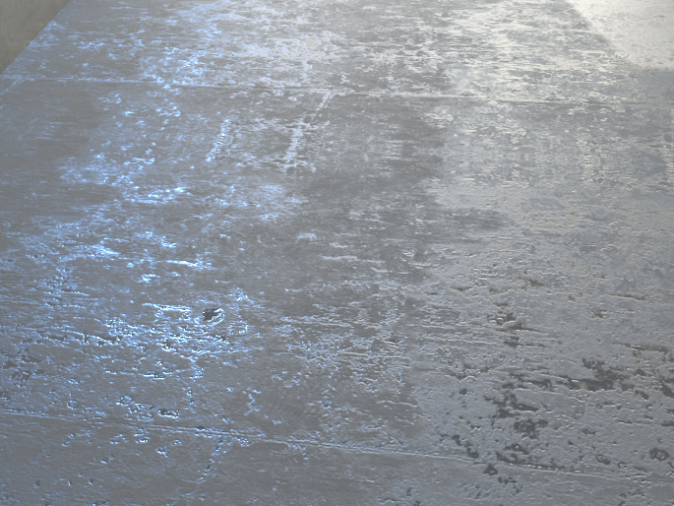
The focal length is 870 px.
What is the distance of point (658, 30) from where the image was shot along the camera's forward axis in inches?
137

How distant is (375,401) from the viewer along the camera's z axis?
2.04 m

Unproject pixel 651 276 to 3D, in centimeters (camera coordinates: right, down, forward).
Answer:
(84, 6, 235)

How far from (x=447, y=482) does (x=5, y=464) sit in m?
0.96

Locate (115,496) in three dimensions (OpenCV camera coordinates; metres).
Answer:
(-0.47, 0.51, 1.86)

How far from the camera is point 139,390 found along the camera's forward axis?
2085 mm

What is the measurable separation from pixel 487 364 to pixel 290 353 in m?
0.48

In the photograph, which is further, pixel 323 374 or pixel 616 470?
pixel 323 374

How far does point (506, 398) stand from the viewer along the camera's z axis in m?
2.04

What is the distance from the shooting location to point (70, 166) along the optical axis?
283 cm

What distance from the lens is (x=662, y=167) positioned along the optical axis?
8.97ft

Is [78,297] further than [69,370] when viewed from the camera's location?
Yes

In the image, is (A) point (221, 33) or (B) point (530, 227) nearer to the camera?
(B) point (530, 227)

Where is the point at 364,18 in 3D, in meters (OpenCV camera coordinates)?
(0.12, -0.99, 3.64)

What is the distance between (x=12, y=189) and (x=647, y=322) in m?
1.92

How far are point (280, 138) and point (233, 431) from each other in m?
1.23

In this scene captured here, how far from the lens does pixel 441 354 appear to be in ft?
7.05

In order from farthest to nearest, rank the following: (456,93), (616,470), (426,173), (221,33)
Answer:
1. (221,33)
2. (456,93)
3. (426,173)
4. (616,470)

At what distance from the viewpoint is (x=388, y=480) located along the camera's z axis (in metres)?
1.88

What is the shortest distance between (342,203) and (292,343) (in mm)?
595

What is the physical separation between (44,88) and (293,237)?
4.43 feet

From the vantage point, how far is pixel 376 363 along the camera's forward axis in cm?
213

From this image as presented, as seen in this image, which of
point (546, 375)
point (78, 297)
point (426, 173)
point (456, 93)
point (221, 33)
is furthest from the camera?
point (221, 33)
